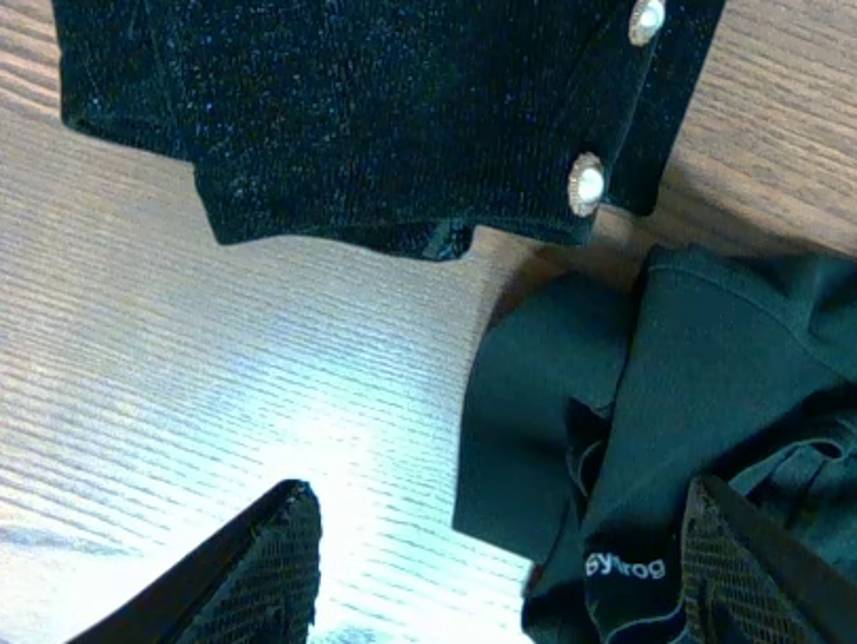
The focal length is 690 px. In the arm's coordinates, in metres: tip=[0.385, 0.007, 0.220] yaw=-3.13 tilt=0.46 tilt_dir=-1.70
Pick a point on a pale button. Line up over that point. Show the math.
Pale button: at (587, 182)
Where the gripper would land: (450, 339)
Gap right in the picture ≈ 0.050 m
Gap up in the picture ≈ 0.066 m
Picture right, in the arm's axes = (cos(yaw), sin(yaw)) = (cos(-3.13), sin(-3.13)) = (-1.000, -0.012)
Picture up, in the arm's axes = (-sin(yaw), cos(yaw)) = (0.012, -1.000)
Move = gap right × picture right + gap up × picture up = 0.050 × (-1.000, -0.012) + 0.066 × (0.012, -1.000) = (-0.049, -0.067) m
New position = tip + move = (0.385, 0.007) + (-0.049, -0.067) = (0.336, -0.060) m
Distance to move = √((-0.049)² + (-0.067)²) = 0.083 m
Already lined up (within 0.02 m)? 0.083 ≥ 0.02, so no
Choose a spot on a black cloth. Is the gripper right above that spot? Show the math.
Black cloth: at (347, 43)
Where the gripper would land: (450, 339)
Gap right in the picture ≈ -0.044 m
Gap up in the picture ≈ 0.123 m
Picture right, in the arm's axes = (cos(yaw), sin(yaw)) = (cos(-3.13), sin(-3.13)) = (-1.000, -0.012)
Picture up, in the arm's axes = (-sin(yaw), cos(yaw)) = (0.012, -1.000)
Move = gap right × picture right + gap up × picture up = -0.044 × (-1.000, -0.012) + 0.123 × (0.012, -1.000) = (0.045, -0.122) m
New position = tip + move = (0.385, 0.007) + (0.045, -0.122) = (0.430, -0.115) m
Distance to move = √(0.045² + (-0.122)²) = 0.130 m
Lined up (within 0.02 m)? 0.130 ≥ 0.02, so no
